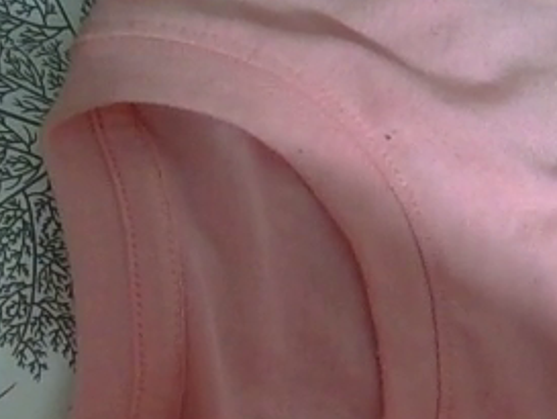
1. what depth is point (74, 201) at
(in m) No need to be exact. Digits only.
0.17
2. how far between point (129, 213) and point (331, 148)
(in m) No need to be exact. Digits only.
0.05
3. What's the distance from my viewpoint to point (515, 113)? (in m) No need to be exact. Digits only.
0.21
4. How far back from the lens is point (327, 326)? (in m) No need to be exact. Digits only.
0.19
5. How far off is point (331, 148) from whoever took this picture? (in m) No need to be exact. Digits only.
0.19
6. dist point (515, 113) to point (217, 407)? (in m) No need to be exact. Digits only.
0.11
